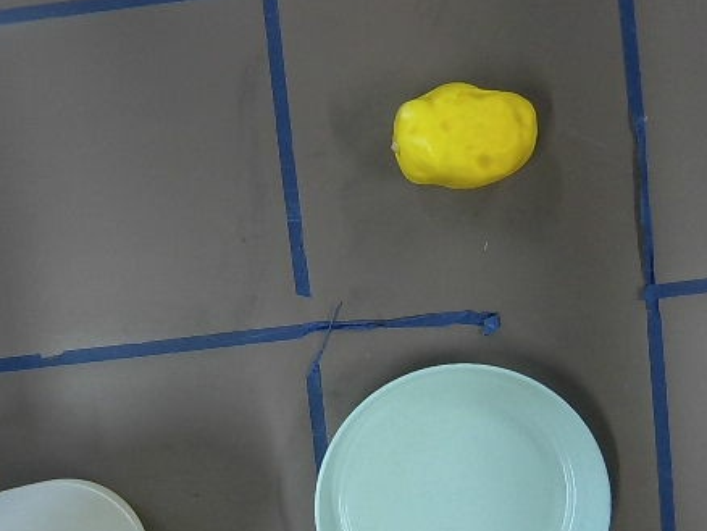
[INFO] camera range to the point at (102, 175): 0.509 meters
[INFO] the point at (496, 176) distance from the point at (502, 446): 0.182 meters
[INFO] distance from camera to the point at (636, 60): 0.520 meters
